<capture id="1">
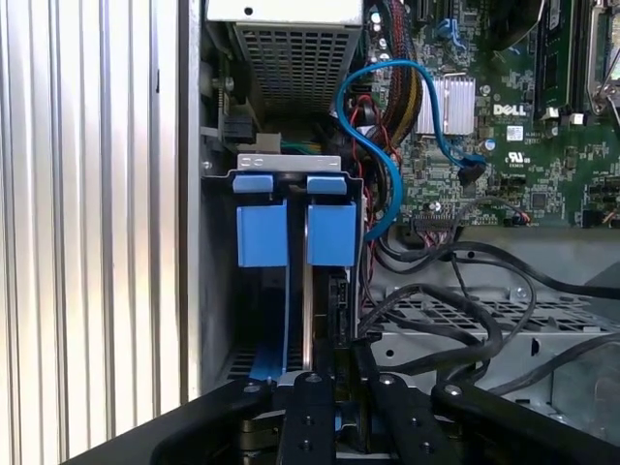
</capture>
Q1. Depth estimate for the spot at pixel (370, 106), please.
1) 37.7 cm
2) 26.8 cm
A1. 2

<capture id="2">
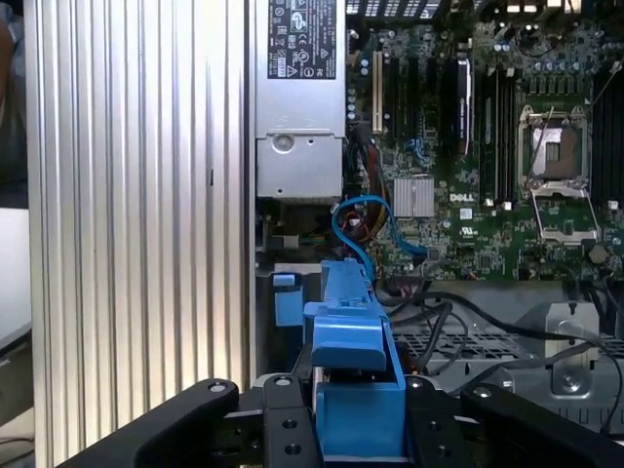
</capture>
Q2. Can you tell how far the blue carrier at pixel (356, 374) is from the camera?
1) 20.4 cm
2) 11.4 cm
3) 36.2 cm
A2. 2

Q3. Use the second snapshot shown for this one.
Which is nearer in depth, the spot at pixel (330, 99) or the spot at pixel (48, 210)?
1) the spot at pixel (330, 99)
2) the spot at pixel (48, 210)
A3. 1

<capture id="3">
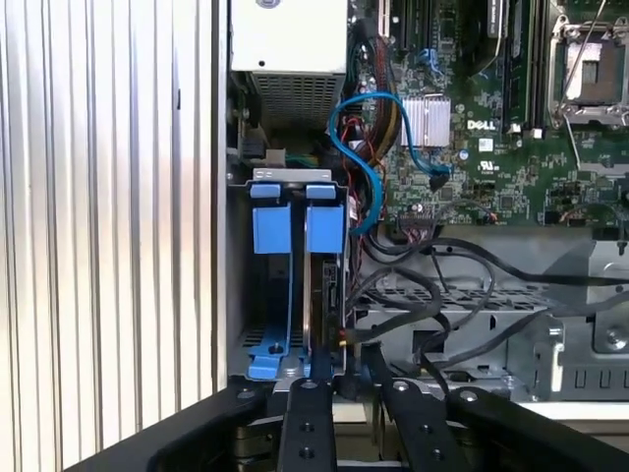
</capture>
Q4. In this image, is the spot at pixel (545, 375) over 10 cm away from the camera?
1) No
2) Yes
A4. 2

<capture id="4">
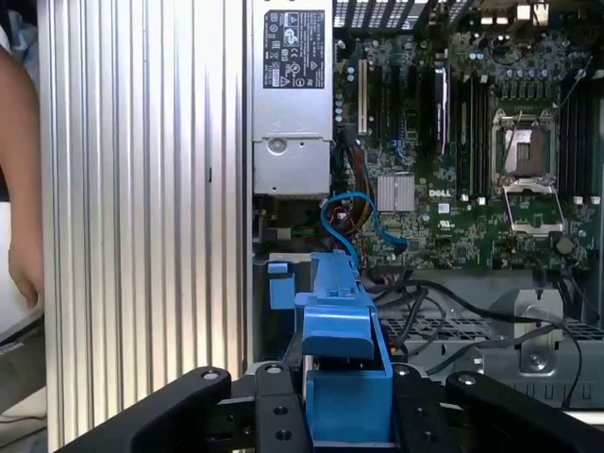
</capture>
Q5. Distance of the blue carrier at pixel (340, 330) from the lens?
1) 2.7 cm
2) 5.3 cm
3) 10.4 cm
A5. 3

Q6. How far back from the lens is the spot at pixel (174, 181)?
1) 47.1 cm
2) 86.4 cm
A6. 1

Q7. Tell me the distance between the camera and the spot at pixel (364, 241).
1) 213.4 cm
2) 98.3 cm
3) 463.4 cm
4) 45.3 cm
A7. 4

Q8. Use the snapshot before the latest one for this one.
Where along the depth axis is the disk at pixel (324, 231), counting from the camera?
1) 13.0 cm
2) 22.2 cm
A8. 2

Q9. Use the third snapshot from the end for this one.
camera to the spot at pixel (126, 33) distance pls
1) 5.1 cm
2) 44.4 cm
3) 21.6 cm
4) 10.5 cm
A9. 2

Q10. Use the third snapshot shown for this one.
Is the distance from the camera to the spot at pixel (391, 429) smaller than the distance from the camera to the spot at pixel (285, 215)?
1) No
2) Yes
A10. 2

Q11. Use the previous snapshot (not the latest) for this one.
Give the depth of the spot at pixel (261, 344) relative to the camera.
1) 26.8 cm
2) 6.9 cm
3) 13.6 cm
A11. 1

